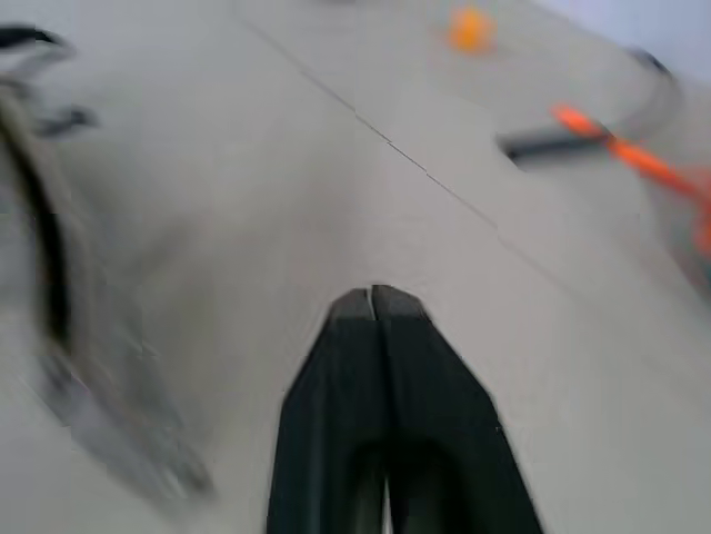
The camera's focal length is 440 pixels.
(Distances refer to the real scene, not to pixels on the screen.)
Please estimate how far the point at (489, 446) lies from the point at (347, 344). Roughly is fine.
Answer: 1 in.
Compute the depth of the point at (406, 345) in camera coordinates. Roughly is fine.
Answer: 3 in.
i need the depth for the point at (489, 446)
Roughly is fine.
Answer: 2 in.
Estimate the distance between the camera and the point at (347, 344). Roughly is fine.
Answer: 3 in.
